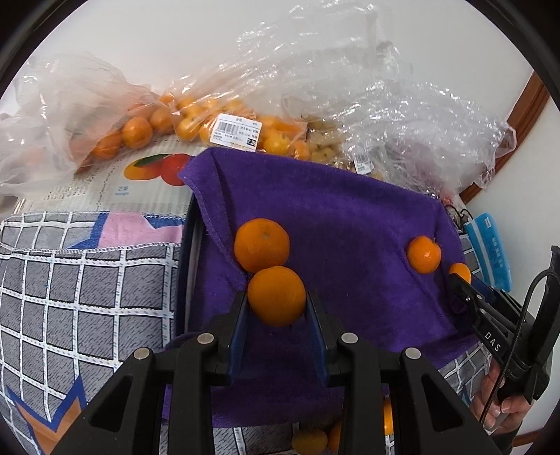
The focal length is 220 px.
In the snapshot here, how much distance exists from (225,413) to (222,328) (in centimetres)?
7.6

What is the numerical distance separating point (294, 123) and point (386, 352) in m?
0.25

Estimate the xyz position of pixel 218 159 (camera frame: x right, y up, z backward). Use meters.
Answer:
(-0.051, 0.073, -0.174)

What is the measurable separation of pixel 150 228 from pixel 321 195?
165mm

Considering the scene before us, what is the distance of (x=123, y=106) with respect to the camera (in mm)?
144

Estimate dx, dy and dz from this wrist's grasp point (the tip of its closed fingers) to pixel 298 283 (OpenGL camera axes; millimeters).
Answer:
(12, 14, 20)

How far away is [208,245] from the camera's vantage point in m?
0.15

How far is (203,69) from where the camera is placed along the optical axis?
178 mm

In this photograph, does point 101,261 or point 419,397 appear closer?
point 419,397

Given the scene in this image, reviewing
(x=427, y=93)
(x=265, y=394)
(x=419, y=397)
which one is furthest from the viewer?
(x=427, y=93)

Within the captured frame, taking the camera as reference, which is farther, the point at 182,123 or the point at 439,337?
the point at 182,123

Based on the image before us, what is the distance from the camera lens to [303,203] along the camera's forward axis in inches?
8.21

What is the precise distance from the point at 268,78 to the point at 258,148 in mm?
86

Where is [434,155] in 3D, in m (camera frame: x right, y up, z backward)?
(0.203, 0.113, -0.205)

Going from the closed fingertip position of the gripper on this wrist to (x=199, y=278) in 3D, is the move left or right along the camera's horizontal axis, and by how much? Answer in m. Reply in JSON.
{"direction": "left", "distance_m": 0.053}

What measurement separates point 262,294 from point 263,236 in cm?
5.0

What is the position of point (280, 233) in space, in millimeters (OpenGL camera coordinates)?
(3, 6, -151)

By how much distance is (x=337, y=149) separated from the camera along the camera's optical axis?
0.23 metres

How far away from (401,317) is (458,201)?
0.44 meters

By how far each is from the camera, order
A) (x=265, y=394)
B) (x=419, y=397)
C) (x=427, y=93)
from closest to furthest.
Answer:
(x=419, y=397) → (x=265, y=394) → (x=427, y=93)

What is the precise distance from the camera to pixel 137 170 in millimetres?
182

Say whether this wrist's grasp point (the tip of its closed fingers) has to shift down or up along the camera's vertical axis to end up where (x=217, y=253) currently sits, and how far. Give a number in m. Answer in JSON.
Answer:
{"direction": "up", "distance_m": 0.027}

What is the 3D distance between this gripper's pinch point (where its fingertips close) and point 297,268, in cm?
4.8

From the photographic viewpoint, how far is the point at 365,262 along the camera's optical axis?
0.643ft

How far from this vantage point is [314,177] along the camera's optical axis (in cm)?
20.4

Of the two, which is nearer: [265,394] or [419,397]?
[419,397]

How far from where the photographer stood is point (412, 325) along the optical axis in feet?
0.57
